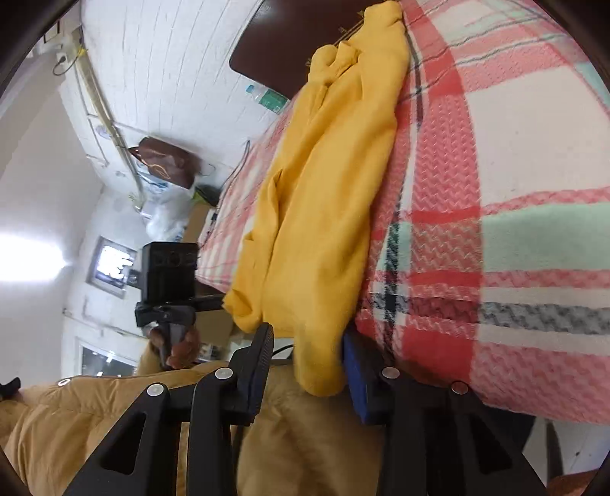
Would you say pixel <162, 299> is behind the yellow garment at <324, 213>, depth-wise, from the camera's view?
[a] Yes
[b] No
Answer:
[a] Yes
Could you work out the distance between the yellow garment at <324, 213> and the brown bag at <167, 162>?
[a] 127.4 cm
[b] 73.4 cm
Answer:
[a] 127.4 cm
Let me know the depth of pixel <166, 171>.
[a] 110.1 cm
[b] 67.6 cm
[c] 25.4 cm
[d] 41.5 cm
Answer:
[a] 110.1 cm
